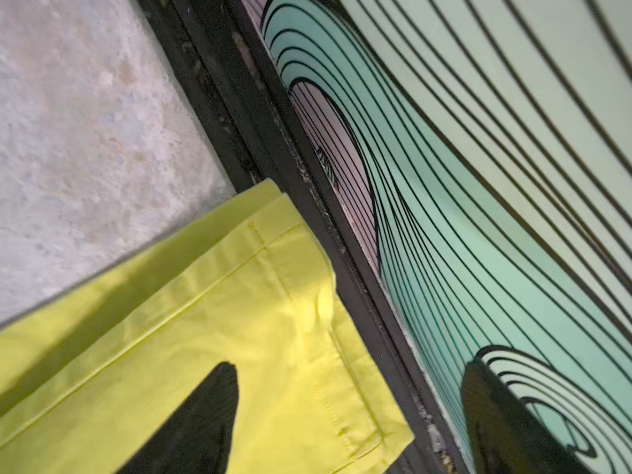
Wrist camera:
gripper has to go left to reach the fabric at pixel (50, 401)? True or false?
True
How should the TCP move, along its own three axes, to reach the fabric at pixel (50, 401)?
5.2 inches left, then 2.0 inches down, then 1.0 inches forward
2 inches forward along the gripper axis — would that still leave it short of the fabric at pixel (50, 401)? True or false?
False
